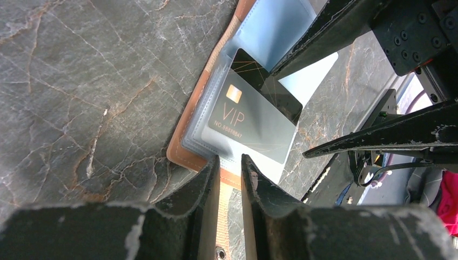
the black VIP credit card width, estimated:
0.055 m
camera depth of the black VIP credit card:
0.163 m
